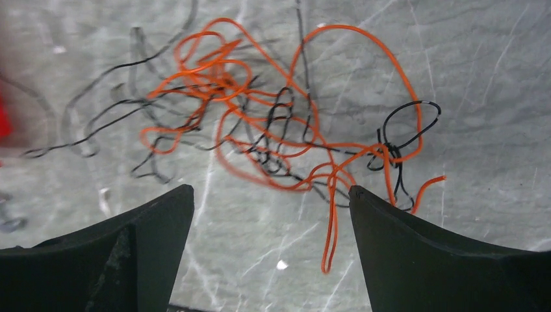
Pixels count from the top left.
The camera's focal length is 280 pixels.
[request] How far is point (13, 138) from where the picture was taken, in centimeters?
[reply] 27.0cm
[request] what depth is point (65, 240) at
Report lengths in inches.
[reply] 2.9in
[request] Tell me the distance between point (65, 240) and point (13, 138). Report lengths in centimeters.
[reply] 28.3cm
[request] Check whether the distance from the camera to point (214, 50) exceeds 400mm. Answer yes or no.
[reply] No
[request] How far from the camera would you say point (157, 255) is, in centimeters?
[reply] 10.5cm
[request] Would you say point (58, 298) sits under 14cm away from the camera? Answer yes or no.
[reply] Yes
